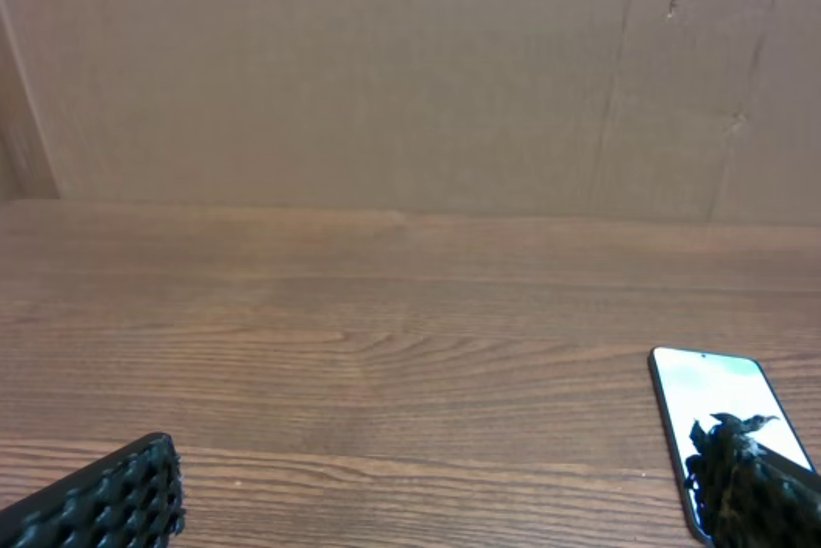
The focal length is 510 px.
Input: I need to line up with the phone. How far sideways? Measure in centimetres. Answer in JSON. Count left as positive.
Output: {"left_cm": -19.7}
Input: Robot self-check: advance 30 cm in gripper direction; still short of the phone? Answer in JSON.
Output: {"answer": false}
